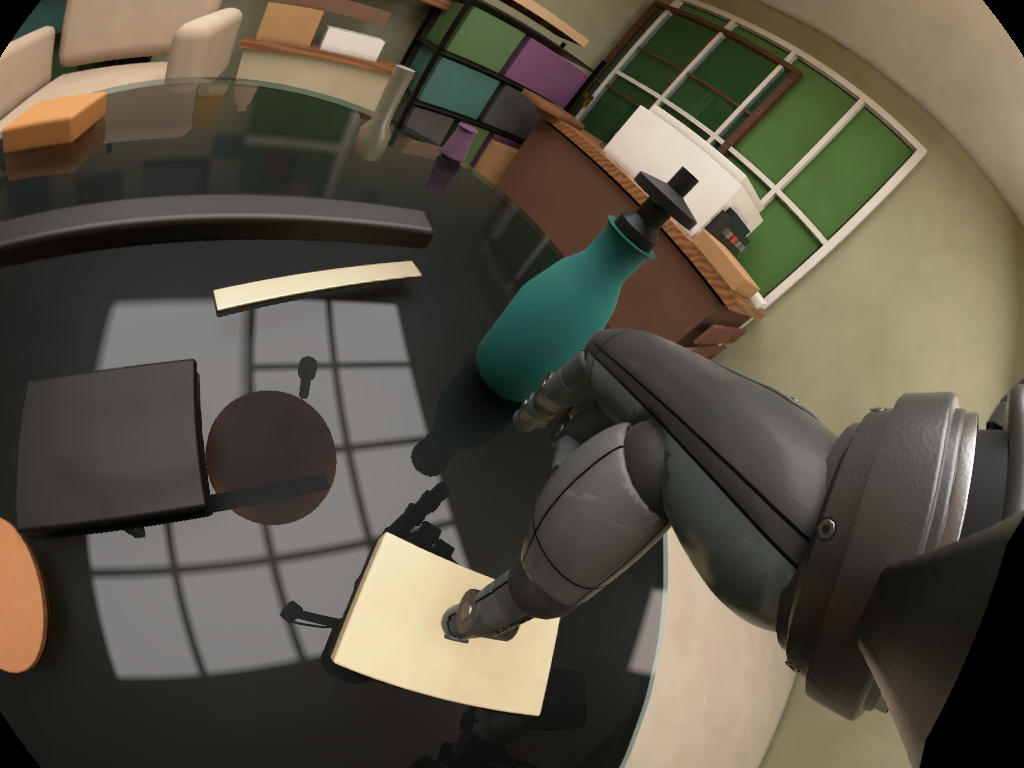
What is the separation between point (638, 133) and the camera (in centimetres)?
163.3

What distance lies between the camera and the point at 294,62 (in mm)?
1288

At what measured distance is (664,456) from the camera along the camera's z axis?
78mm

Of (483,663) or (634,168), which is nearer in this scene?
(483,663)

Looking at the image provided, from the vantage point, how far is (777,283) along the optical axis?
186.4 centimetres

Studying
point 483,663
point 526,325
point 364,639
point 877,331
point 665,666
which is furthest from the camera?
point 877,331

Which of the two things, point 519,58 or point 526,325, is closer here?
point 526,325

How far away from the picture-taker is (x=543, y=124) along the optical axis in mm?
1981

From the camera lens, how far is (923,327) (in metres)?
1.15

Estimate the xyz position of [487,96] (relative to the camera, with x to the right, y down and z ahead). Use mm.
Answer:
(-161, -1891, 1889)

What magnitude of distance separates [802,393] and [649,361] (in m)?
2.53

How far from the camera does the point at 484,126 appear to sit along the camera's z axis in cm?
208.6

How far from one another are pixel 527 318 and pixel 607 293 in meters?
0.07

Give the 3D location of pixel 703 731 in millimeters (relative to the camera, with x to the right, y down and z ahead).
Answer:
(828, 1503, 910)

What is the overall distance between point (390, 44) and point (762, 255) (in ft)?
9.84

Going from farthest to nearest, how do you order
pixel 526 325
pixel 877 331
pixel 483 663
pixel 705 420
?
pixel 877 331 > pixel 526 325 > pixel 483 663 > pixel 705 420

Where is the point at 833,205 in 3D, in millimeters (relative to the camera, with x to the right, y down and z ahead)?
(2005, -1113, 1460)

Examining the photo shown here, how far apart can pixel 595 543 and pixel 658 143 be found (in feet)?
6.99

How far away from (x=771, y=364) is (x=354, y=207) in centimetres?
257.8

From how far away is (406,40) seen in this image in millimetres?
1755

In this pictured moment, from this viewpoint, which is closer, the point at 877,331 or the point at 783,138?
the point at 877,331

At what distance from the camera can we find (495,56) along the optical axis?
1.63 metres

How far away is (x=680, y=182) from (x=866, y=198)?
2519 mm
